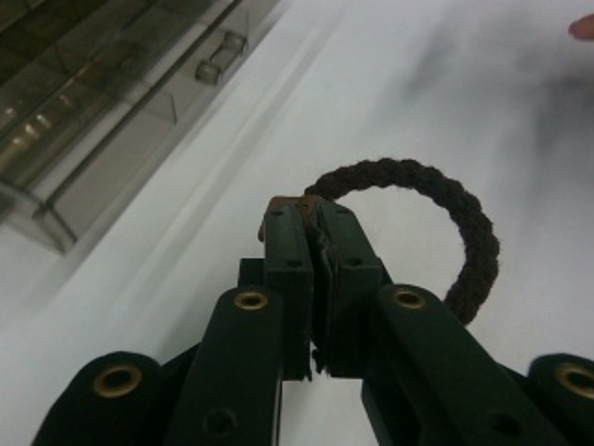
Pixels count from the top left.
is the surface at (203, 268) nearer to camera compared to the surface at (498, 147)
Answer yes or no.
yes
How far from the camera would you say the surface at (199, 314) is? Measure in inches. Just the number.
7
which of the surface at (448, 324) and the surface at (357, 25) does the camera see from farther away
surface at (357, 25)
